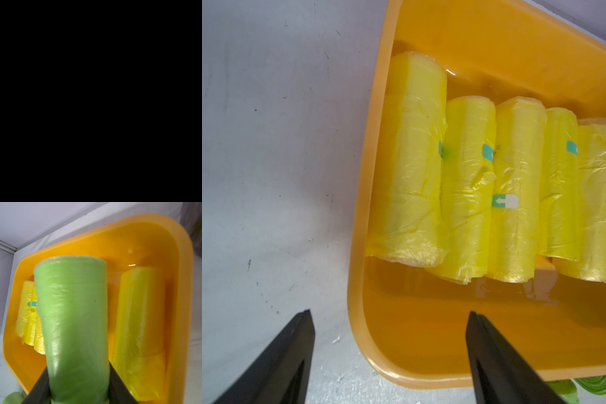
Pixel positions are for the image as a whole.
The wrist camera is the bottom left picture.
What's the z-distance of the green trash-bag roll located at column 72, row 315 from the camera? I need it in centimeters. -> About 6.4 cm.
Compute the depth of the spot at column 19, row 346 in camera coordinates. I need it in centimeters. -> About 27.8 cm.
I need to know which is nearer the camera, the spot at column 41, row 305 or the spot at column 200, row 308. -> Pretty sure it's the spot at column 41, row 305.
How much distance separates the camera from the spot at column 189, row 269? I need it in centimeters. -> Roughly 9.9 cm.
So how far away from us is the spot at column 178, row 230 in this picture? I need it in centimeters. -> I'd estimate 10.7 cm.
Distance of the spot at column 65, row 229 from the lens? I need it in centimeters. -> About 29.7 cm.
